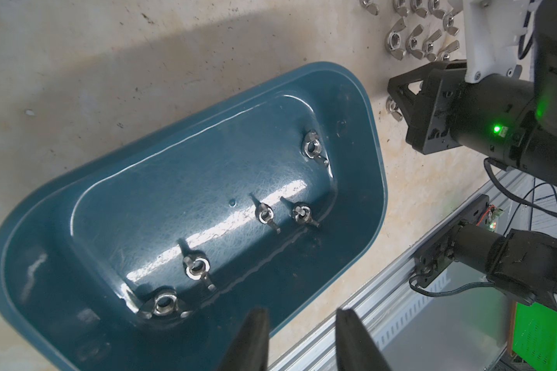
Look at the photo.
Straight-line range from the fingertips to the lone nut at [312, 148]: 7.0 in.
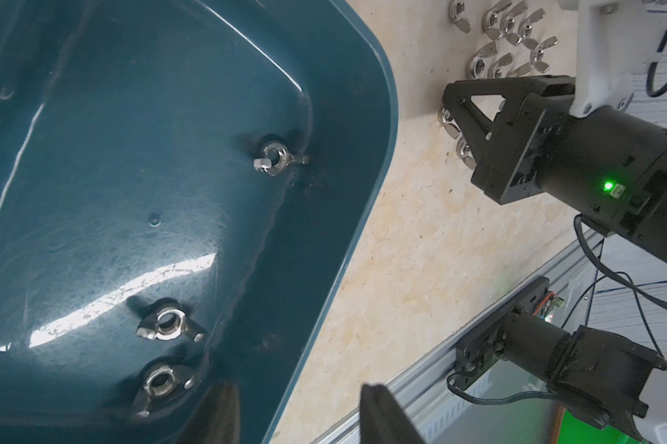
Straight-line range from the fingertips to the glossy storage box at [152, 100]: 5.5 in.
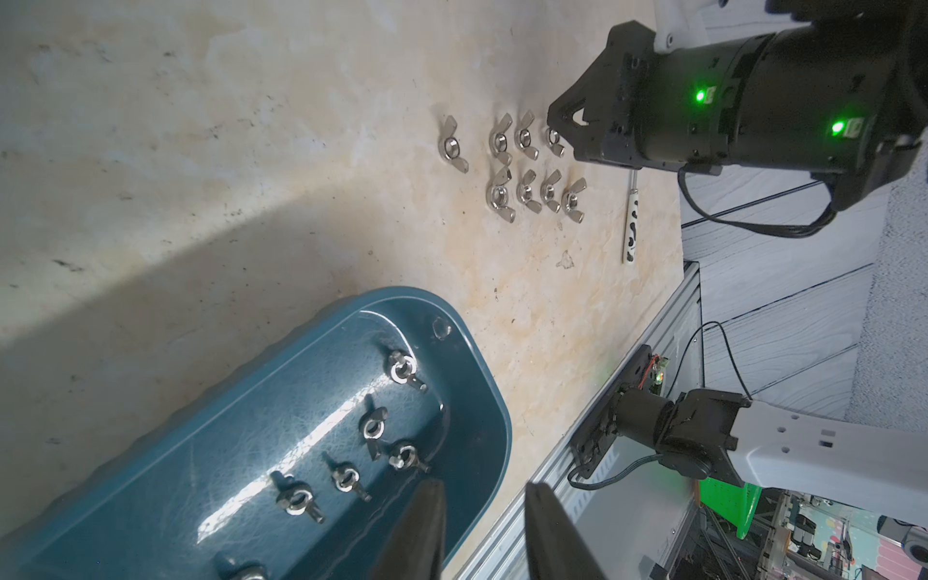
Straight-line range from the fingertips to the box at [282, 441]: 5.8 in.
